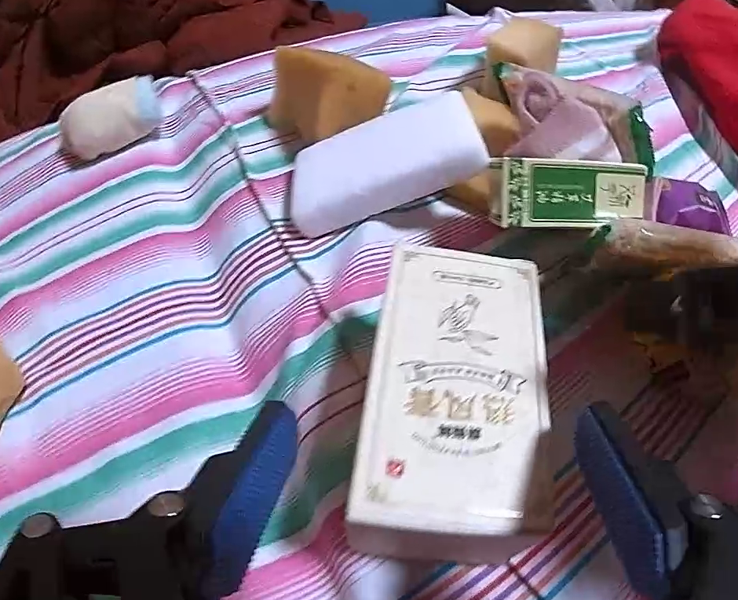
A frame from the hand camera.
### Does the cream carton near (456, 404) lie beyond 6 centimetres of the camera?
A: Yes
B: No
A

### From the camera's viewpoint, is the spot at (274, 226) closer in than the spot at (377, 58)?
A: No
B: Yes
B

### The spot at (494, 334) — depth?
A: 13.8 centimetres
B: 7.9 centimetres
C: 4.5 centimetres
A

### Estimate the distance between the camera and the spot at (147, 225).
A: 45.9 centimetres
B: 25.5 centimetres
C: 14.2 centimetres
B

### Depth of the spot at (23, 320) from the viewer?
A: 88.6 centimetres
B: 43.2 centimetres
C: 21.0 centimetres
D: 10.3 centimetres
C

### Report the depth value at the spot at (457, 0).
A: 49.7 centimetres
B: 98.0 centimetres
B

